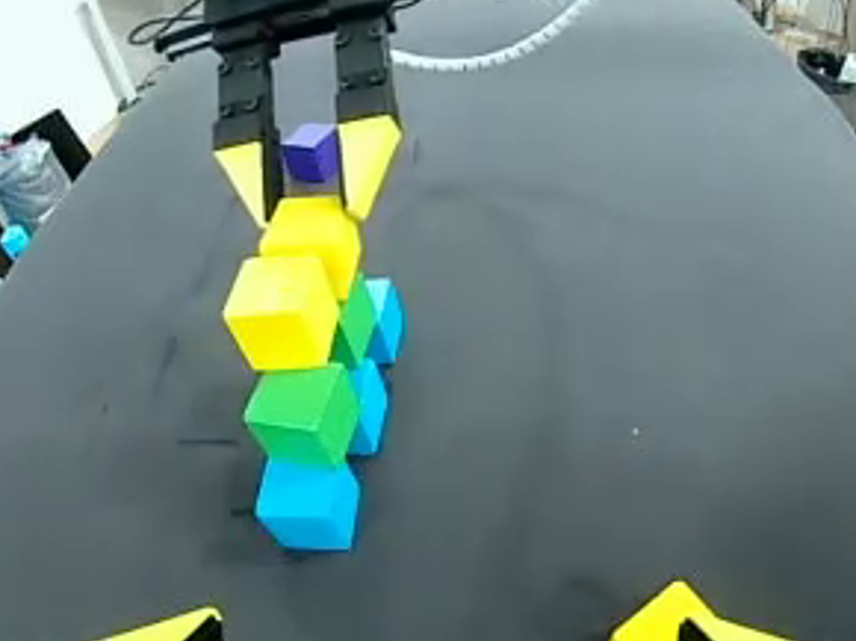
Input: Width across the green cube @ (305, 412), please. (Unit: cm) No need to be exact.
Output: approximately 4 centimetres
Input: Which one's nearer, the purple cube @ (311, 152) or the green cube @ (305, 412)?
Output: the green cube
